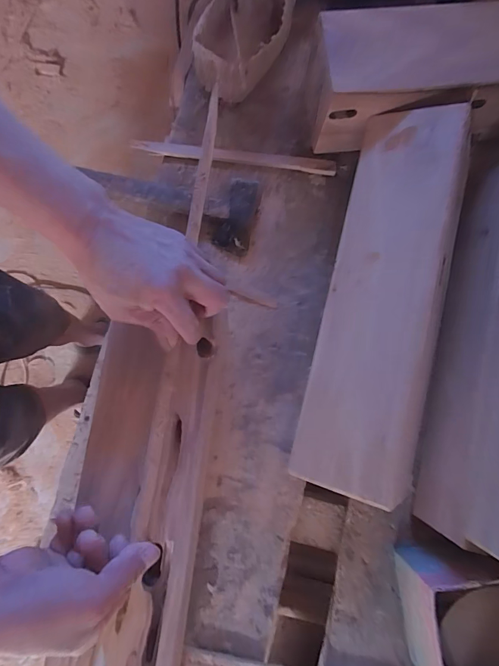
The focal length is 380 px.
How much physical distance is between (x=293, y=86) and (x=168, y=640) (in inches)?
28.13

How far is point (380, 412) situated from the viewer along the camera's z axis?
406 mm

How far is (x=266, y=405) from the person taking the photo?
0.51 m

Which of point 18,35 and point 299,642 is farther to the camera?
point 18,35

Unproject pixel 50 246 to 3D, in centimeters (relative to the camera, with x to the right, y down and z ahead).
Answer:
(-63.6, -27.5, 122.8)

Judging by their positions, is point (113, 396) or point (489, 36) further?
point (489, 36)

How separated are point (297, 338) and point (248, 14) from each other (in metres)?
0.48

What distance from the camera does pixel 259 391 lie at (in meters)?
0.52

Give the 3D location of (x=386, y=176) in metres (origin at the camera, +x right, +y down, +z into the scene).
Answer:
(0.167, -0.191, 0.468)

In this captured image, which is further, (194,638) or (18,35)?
(18,35)

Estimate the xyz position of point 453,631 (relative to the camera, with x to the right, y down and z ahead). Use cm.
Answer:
(20.5, 29.9, 38.5)

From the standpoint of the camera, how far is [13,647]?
10.28 inches

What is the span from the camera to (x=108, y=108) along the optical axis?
1.38 metres

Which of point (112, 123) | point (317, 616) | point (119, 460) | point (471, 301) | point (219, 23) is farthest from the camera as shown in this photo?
point (112, 123)

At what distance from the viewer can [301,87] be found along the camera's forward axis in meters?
0.58

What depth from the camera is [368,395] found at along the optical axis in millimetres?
414

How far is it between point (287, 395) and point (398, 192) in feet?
0.94

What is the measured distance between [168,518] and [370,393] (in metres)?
0.24

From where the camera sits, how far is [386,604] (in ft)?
1.57

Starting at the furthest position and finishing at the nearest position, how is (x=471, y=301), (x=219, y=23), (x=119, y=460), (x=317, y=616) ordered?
(x=317, y=616) > (x=219, y=23) > (x=471, y=301) > (x=119, y=460)

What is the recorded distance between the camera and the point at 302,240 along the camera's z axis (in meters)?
0.55

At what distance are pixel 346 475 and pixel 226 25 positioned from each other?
0.64m

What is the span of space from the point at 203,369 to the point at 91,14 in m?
1.72
